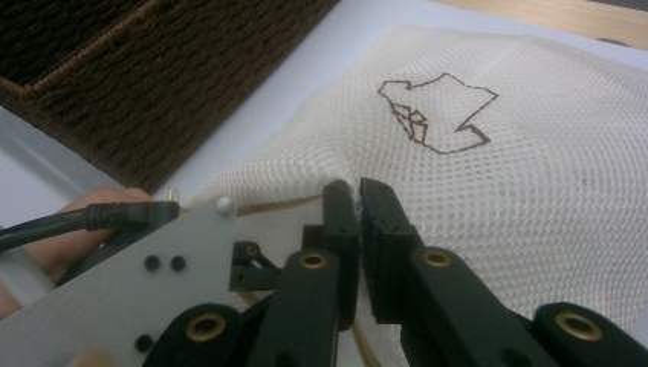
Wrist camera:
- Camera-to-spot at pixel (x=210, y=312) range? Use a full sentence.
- From the viewpoint of this photo, the spot at pixel (x=210, y=312) is 5.9 cm away.
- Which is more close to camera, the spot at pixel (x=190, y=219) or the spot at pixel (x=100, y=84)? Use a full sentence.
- Measured from the camera, the closer of the spot at pixel (x=190, y=219) and the spot at pixel (x=100, y=84) is the spot at pixel (x=190, y=219).
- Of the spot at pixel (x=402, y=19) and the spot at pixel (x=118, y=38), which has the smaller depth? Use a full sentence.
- In this photo, of the spot at pixel (x=402, y=19) and the spot at pixel (x=118, y=38), the one closer to the camera is the spot at pixel (x=118, y=38).
